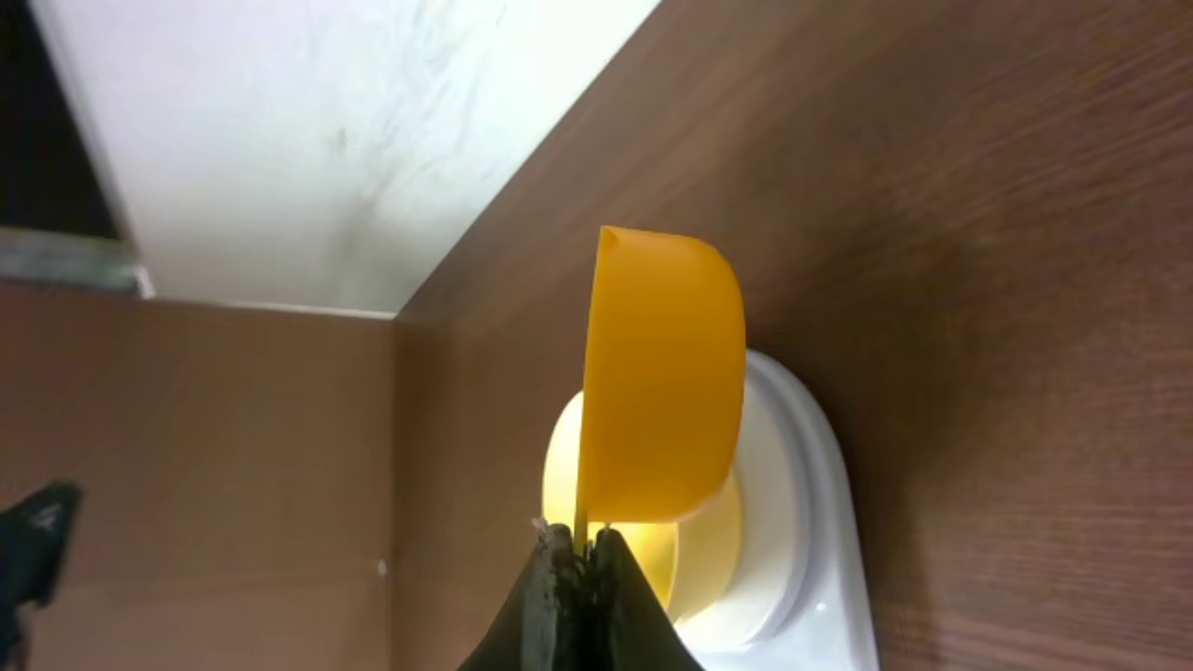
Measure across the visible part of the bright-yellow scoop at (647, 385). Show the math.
True span ≈ 2.6 cm
Edge pixels: (584, 381), (742, 392)
Span in pixels = √((742 - 584)² + (392 - 381)²) = 158 px
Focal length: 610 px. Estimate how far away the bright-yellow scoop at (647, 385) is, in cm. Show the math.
Depth = focal length · true span / span in pixels = 610 · 2.6 / 158 = 10.0 cm
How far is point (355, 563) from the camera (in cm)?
93.1
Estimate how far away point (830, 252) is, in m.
0.28
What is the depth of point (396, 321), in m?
1.07
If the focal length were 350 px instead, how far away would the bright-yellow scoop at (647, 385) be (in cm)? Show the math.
Depth = focal length · true span / span in pixels = 350 · 2.6 / 158 = 5.8 cm
